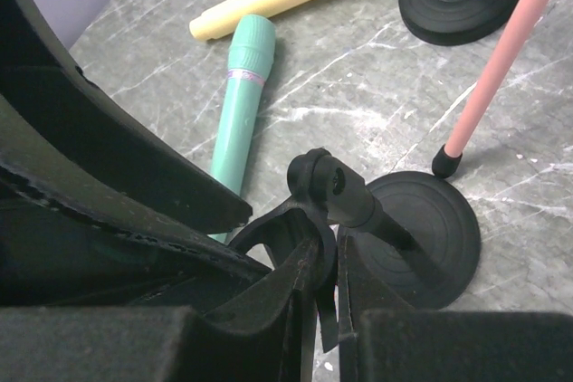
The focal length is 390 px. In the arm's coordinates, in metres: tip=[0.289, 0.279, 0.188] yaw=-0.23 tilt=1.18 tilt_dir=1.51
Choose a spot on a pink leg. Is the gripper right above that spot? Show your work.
Pink leg: at (532, 4)
Where the gripper would land: (423, 274)
Error right in the image ≈ 0.088 m
Error up in the image ≈ 0.126 m
Image right, in the arm's axes = (cos(yaw), sin(yaw)) = (cos(-0.23), sin(-0.23)) = (0.974, -0.228)
Image up, in the arm's axes = (-sin(yaw), cos(yaw)) = (0.228, 0.974)
Move = error right * image right + error up * image up = 0.088 * (0.974, -0.228) + 0.126 * (0.228, 0.974) = (0.114, 0.103) m
Goal = tip + move = (0.289, 0.279) + (0.114, 0.103) = (0.403, 0.382) m
Distance to move = sqrt(0.114^2 + 0.103^2) = 0.154 m
Lined up (within 0.02 m)? 0.154 >= 0.02, so no
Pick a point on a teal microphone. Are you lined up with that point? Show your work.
Teal microphone: at (253, 44)
Where the gripper would land: (423, 274)
Error right in the image ≈ -0.148 m
Error up in the image ≈ 0.223 m
Image right, in the arm's axes = (cos(yaw), sin(yaw)) = (cos(-0.23), sin(-0.23)) = (0.974, -0.228)
Image up, in the arm's axes = (-sin(yaw), cos(yaw)) = (0.228, 0.974)
Move = error right * image right + error up * image up = -0.148 * (0.974, -0.228) + 0.223 * (0.228, 0.974) = (-0.093, 0.251) m
Goal = tip + move = (0.289, 0.279) + (-0.093, 0.251) = (0.196, 0.530) m
Distance to move = sqrt((-0.093)^2 + 0.251^2) = 0.268 m
Lined up (within 0.02 m)? 0.268 >= 0.02, so no
